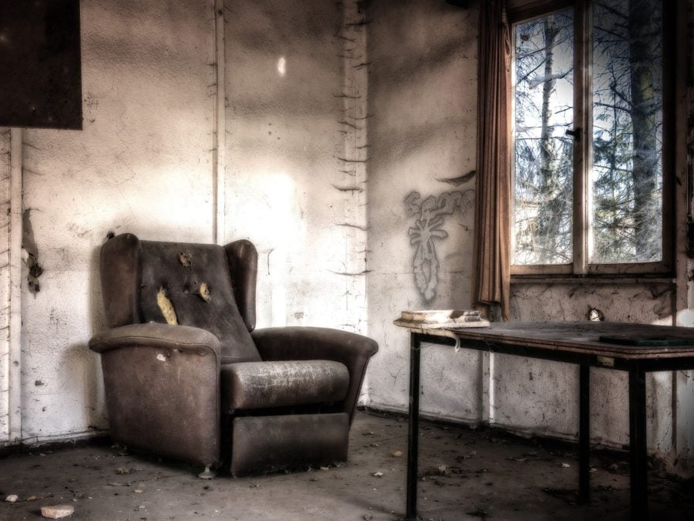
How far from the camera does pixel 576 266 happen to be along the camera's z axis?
3294 mm

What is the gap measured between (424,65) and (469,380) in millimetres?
1995

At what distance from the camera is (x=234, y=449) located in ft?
8.84

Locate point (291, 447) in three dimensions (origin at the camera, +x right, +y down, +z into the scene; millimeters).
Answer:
(-235, 797, 2779)

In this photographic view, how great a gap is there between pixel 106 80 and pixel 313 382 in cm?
205

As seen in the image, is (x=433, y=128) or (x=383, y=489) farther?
(x=433, y=128)

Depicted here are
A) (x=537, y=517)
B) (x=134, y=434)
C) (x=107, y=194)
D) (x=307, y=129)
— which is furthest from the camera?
(x=307, y=129)

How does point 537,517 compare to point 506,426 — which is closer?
point 537,517

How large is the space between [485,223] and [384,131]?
119 centimetres

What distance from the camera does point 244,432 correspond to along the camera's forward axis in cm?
269

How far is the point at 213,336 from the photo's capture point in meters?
2.70

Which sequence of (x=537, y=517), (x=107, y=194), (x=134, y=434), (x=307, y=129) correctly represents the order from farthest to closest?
(x=307, y=129)
(x=107, y=194)
(x=134, y=434)
(x=537, y=517)

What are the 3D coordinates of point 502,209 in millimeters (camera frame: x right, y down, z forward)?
(838, -274, 3483)

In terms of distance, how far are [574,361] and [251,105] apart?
2973 millimetres

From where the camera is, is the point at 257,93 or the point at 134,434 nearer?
the point at 134,434

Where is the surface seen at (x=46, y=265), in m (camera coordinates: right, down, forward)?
(-1.54, 0.03, 3.38)

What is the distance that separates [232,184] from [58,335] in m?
1.30

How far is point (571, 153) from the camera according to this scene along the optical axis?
11.0 ft

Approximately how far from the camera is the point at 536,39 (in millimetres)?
3571

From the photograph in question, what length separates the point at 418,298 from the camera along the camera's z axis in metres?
4.13

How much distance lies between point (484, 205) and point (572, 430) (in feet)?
4.15

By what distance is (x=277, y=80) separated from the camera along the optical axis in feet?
13.8

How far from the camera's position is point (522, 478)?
2.81 meters
